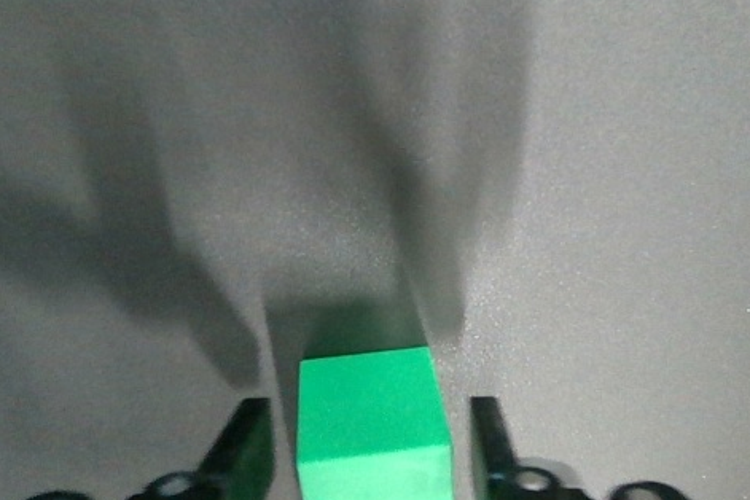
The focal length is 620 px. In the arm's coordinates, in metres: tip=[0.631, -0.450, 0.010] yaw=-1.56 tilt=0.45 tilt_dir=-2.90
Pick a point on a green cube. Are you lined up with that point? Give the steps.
Green cube: at (375, 435)
Spot straight below the gripper: (370, 456)
Offset right in the image ≈ 0.001 m
Offset up in the image ≈ 0.031 m
Image right, in the arm's axes = (cos(yaw), sin(yaw)) = (cos(-1.56), sin(-1.56)) = (0.011, -1.000)
Image up, in the arm's axes = (-sin(yaw), cos(yaw)) = (1.000, 0.011)
Move = offset right * image right + offset up * image up = 0.001 * (0.011, -1.000) + 0.031 * (1.000, 0.011) = (0.031, -0.001) m
New position = tip + move = (0.631, -0.450) + (0.031, -0.001) = (0.662, -0.451) m
Distance to move = sqrt(0.031^2 + (-0.001)^2) = 0.031 m
Lined up (within 0.02 m)? 0.031 >= 0.02, so no
